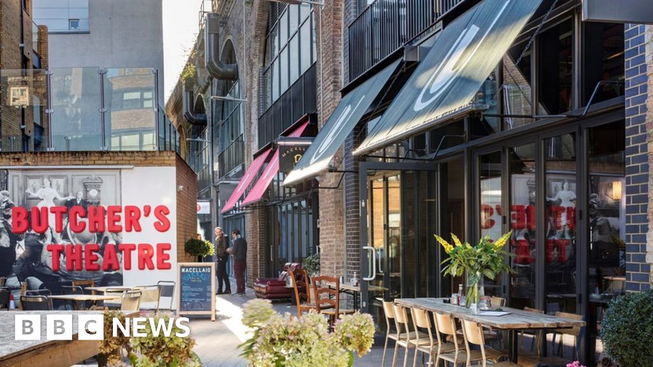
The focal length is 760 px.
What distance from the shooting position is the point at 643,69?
18.0ft

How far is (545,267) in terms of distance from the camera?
758 centimetres

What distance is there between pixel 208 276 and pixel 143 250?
134cm

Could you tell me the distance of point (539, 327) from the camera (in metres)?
6.05

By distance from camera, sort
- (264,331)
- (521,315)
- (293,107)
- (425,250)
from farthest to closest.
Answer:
(293,107)
(425,250)
(521,315)
(264,331)

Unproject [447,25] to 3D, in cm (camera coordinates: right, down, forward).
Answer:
(142, -185, 888)

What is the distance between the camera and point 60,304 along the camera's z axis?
1325 cm

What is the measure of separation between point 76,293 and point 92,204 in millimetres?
1651

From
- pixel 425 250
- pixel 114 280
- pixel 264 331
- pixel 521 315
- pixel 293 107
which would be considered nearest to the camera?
pixel 264 331

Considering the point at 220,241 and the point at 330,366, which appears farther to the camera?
the point at 220,241

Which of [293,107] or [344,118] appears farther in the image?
[293,107]

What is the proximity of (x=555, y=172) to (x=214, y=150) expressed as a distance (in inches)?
1077

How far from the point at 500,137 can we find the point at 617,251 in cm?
240

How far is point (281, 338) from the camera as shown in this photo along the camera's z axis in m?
2.30

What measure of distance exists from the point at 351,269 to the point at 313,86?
16.4 ft

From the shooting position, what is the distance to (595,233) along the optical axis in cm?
668

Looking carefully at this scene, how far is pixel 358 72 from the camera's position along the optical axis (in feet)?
40.4

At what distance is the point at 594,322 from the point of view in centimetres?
670

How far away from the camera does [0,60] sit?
69.3ft

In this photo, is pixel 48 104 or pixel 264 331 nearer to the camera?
pixel 264 331

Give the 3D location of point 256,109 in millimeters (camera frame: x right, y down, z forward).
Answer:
(-2124, -2239, 22781)

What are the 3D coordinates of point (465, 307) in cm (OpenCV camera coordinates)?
(137, 123, 747)

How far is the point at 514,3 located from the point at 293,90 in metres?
11.6
